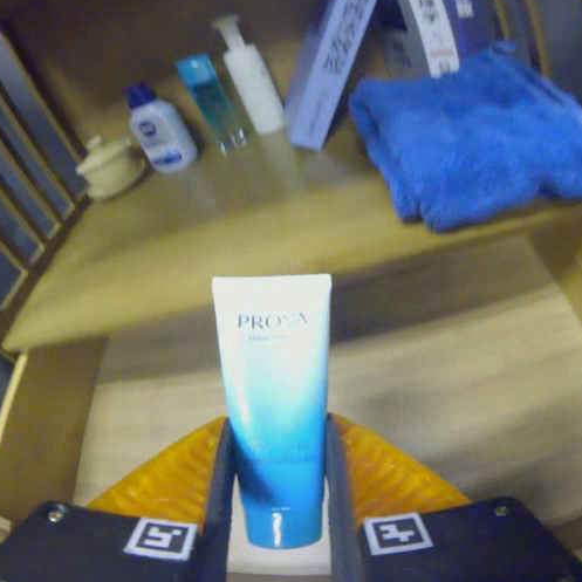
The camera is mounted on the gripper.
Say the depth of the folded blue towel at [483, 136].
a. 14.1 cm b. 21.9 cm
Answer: b
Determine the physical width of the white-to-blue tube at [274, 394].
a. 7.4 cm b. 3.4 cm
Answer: b
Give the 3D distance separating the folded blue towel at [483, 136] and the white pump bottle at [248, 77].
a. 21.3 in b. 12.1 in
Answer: b
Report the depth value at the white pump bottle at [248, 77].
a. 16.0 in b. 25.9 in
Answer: a
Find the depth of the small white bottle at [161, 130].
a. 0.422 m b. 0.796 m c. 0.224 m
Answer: a
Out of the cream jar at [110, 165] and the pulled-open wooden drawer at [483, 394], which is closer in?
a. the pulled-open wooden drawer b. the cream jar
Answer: a
